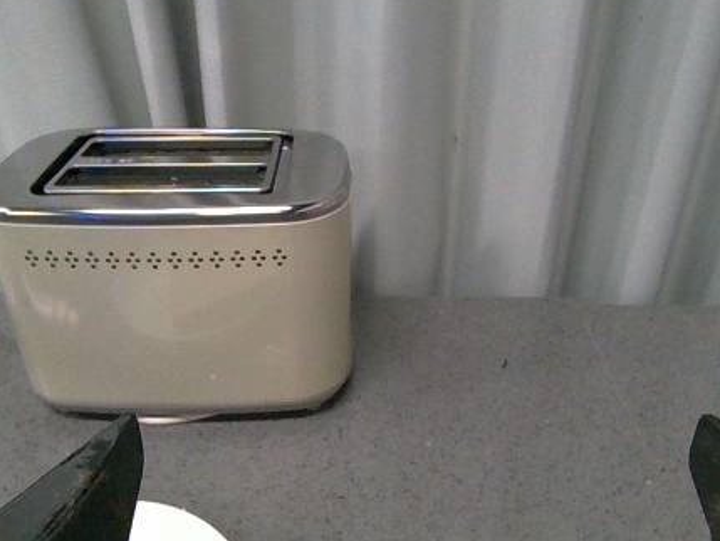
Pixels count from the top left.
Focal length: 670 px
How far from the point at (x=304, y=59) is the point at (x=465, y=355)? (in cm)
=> 30.5 cm.
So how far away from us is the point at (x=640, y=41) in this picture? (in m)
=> 0.580 m.
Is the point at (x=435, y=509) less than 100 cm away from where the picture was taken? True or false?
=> True.
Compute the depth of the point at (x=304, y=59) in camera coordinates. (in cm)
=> 61.6 cm.
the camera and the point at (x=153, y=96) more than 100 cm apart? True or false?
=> False.
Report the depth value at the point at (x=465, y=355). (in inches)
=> 23.1 in.
